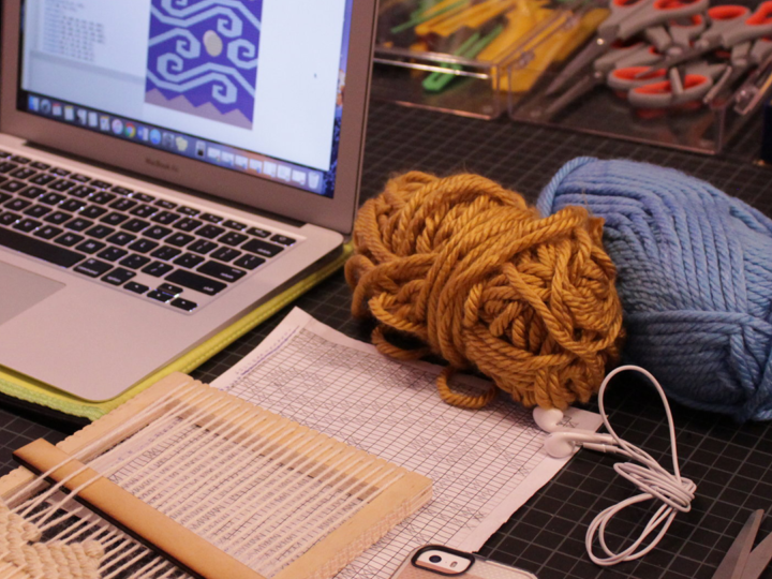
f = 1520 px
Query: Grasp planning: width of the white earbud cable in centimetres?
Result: 4.9
